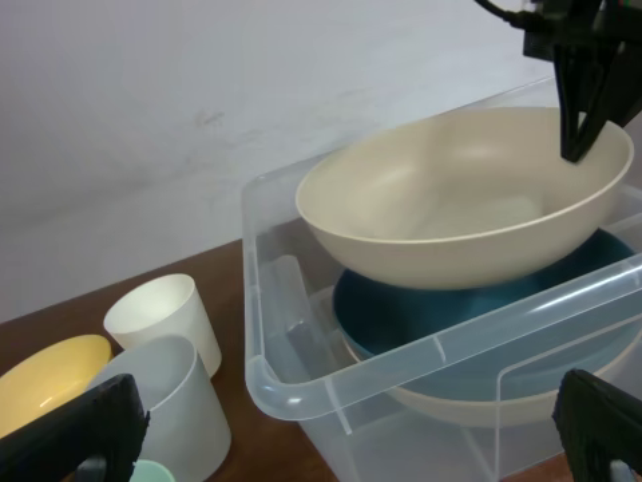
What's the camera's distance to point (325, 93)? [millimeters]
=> 568 mm
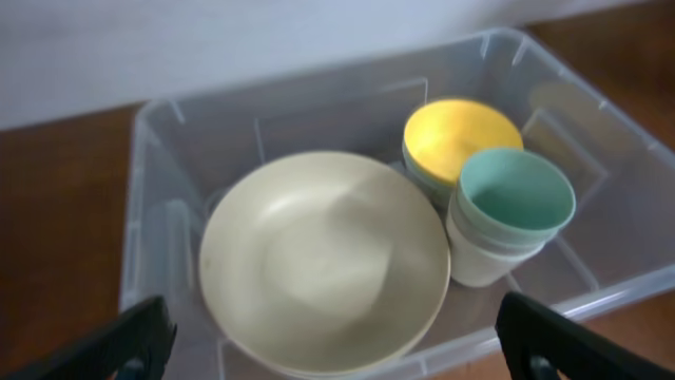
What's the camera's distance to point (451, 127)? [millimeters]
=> 399 mm
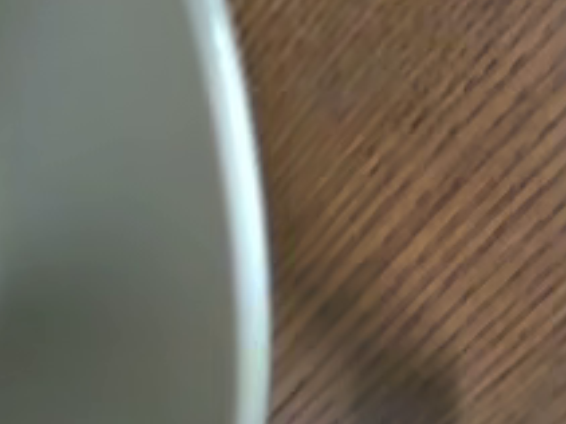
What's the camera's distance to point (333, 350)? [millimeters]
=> 119 mm
